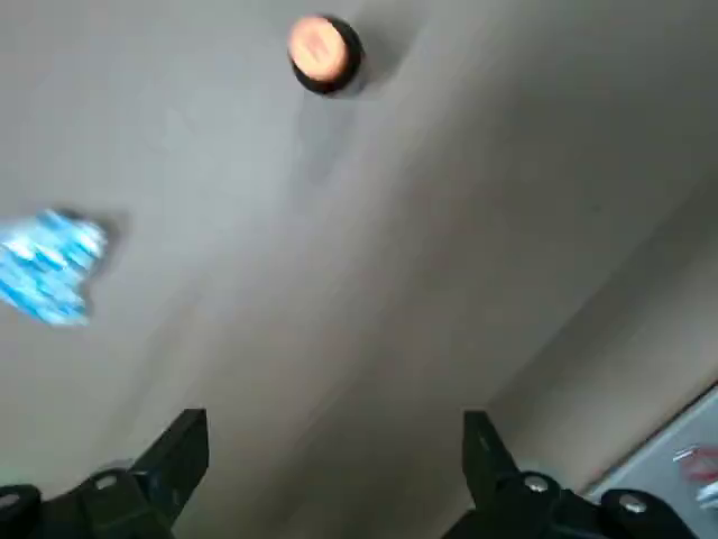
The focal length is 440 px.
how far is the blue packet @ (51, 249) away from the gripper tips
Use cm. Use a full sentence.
The distance separating the blue packet @ (51, 249) from the fingertips is 35.6 centimeters.
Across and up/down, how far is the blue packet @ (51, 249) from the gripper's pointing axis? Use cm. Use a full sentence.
Aligning the claw with the blue packet @ (51, 249) in the gripper frame takes 27.0 centimeters to the left and 4.4 centimeters up.
